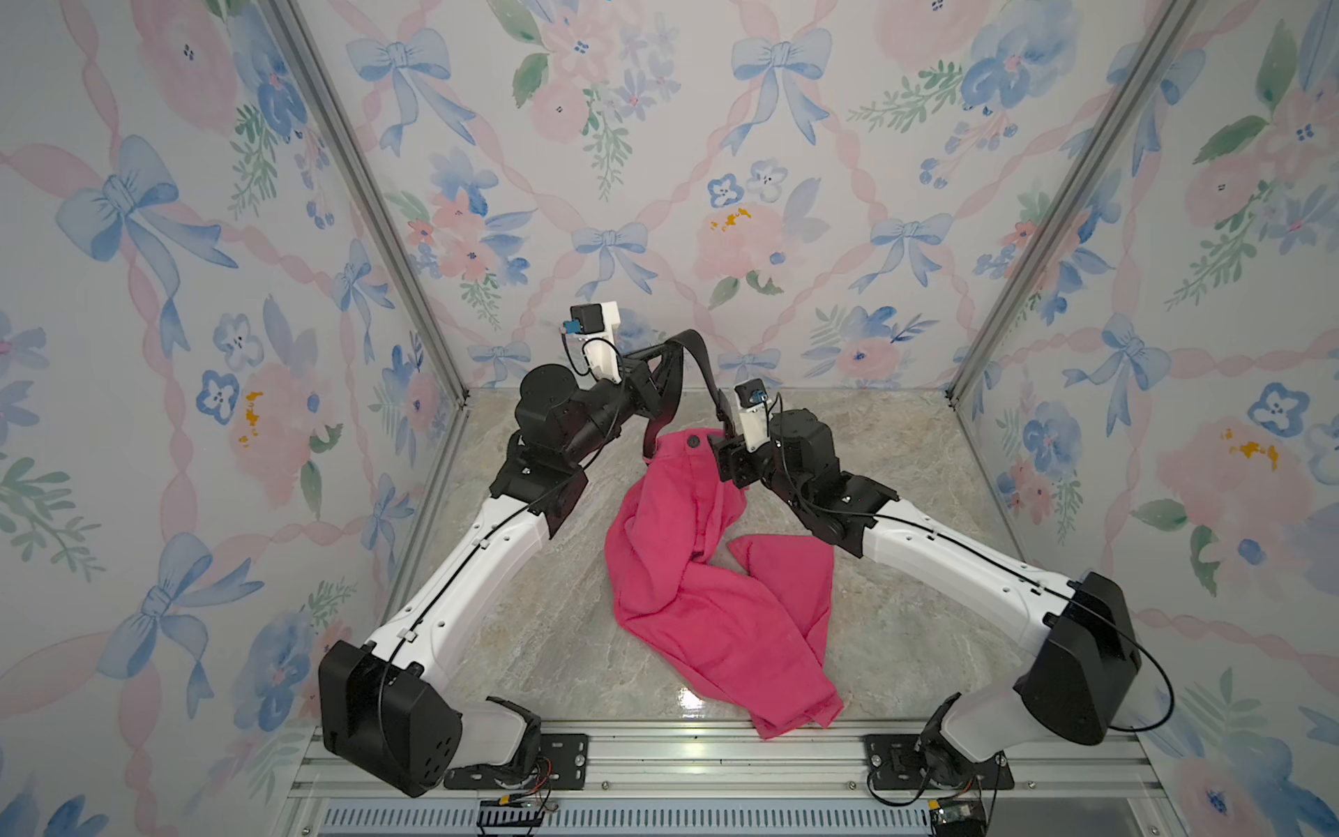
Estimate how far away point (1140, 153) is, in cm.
77.9
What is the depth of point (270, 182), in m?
0.69
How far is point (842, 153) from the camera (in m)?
0.87
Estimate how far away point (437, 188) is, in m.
0.90
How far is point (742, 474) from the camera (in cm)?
71.7
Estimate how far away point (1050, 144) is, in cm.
84.8
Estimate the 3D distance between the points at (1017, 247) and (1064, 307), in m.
0.15
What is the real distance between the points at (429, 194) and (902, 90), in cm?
79.0
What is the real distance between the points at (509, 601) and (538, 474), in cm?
45.7
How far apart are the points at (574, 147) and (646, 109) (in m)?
0.13
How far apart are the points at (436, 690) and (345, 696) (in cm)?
6.9
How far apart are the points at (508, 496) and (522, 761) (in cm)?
37.7
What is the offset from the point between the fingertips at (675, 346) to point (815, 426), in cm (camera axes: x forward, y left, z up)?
-8.1, -15.8, -10.6
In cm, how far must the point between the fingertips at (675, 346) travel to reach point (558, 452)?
22.0
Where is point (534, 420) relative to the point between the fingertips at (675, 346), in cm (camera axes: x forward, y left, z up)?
-16.3, 13.6, -10.3
